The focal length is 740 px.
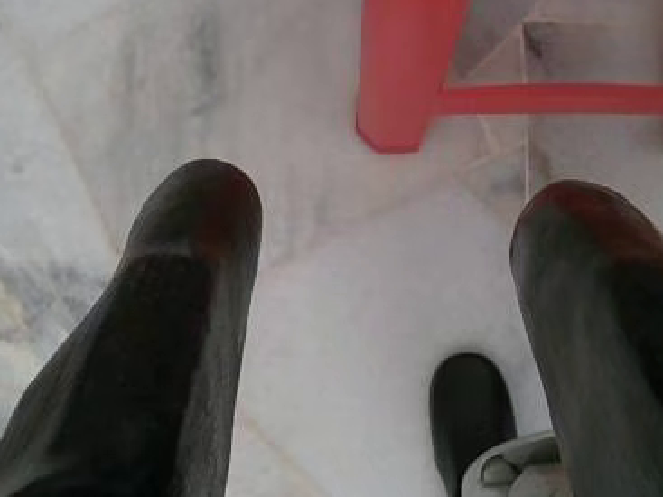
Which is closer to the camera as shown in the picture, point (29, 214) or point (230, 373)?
point (230, 373)

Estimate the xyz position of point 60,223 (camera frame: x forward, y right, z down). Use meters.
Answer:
(0.713, -0.262, -0.025)

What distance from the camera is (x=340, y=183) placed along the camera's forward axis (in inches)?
26.87

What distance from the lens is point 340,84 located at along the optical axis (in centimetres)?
69.2

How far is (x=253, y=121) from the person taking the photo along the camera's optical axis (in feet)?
2.29

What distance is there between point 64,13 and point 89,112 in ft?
0.37

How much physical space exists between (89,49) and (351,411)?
17.16 inches

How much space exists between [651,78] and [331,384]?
0.40 m

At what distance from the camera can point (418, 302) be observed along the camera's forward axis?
66.5 centimetres

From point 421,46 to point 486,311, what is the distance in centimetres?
28.6

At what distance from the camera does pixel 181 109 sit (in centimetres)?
71.0

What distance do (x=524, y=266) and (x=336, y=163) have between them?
0.59 metres

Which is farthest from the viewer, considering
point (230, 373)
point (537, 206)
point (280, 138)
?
point (280, 138)

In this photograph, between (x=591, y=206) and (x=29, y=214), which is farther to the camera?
(x=29, y=214)

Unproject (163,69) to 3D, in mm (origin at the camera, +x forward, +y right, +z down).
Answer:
(716, -166, -176)

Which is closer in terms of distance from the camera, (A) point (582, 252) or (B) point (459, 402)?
(A) point (582, 252)

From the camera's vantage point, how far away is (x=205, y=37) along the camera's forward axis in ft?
2.34

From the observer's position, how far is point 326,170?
68.5 cm

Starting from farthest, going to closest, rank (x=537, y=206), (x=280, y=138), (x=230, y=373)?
(x=280, y=138)
(x=537, y=206)
(x=230, y=373)

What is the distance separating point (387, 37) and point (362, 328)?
0.30 m

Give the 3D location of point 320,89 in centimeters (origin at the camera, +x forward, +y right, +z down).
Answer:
(69.4, -1.1, -15.1)

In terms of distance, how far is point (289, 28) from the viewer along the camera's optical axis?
0.70m

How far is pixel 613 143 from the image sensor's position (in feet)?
2.17
